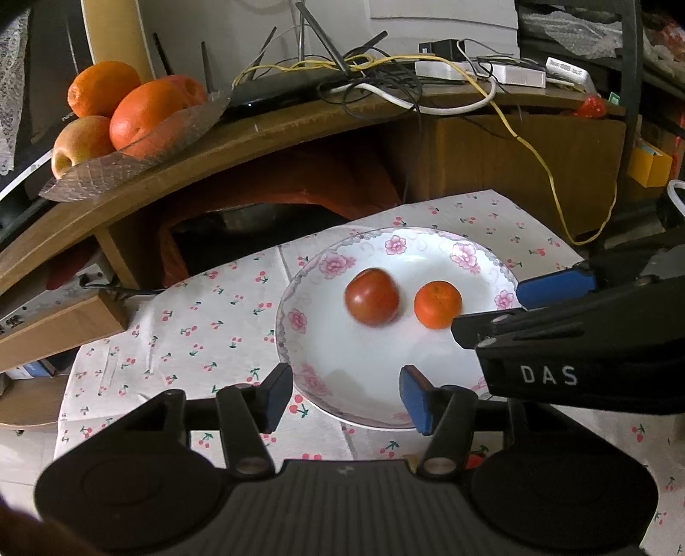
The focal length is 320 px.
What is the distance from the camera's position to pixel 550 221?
0.453m

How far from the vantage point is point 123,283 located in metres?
0.315

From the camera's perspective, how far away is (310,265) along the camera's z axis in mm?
265

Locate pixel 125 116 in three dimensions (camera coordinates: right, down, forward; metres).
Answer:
(-0.193, -0.159, 0.197)

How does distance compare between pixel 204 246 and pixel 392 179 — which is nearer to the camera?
pixel 204 246

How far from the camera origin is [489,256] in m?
0.236

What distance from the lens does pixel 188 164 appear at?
0.247 m

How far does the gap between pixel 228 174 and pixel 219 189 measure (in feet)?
0.102

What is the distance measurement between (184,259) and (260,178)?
0.140 m

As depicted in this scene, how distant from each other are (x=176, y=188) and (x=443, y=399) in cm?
29.5

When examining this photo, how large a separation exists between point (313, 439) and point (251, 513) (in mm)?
162

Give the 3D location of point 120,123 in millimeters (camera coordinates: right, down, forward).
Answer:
(-200, -154, 199)

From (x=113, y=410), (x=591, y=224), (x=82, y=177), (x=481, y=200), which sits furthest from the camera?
(x=591, y=224)

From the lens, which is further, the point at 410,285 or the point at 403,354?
the point at 410,285

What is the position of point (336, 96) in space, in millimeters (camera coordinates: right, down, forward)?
(-10, -238, 326)

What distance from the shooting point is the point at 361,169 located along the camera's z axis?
0.477 meters

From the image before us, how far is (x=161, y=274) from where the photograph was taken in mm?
361

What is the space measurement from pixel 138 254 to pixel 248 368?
223 millimetres

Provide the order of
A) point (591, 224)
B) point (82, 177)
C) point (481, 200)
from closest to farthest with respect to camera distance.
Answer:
1. point (82, 177)
2. point (481, 200)
3. point (591, 224)

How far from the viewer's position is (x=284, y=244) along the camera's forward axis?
1.139 feet

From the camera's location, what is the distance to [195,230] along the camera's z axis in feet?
1.198

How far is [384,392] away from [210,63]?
26.28 inches
